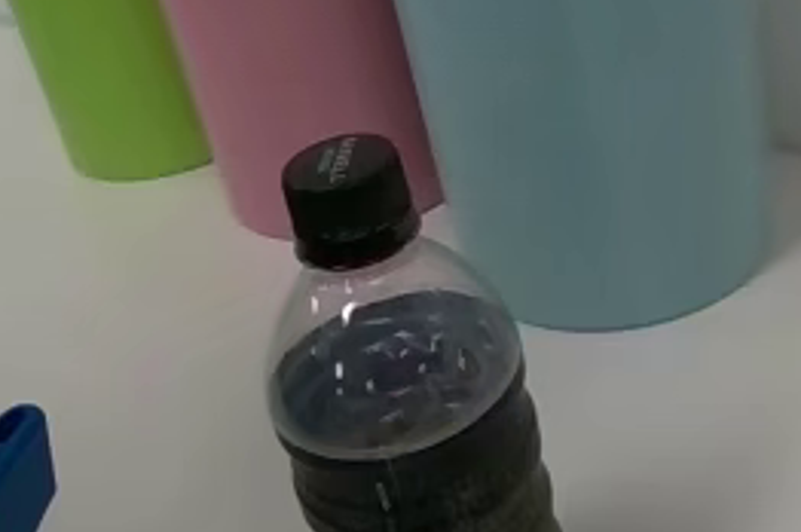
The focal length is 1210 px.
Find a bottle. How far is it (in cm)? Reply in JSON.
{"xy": [402, 408], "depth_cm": 29.6}
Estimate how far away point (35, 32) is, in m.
0.725
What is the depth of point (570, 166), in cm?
48.9
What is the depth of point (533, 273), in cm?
52.1
